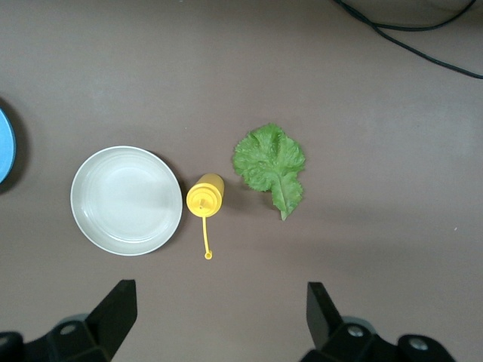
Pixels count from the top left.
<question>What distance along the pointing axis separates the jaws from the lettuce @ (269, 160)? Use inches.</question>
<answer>14.0 in</answer>
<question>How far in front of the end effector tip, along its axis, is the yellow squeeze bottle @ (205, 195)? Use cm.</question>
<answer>22.2 cm</answer>
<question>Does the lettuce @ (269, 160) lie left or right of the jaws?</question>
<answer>right</answer>
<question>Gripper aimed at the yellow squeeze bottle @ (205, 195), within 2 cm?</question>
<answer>no</answer>
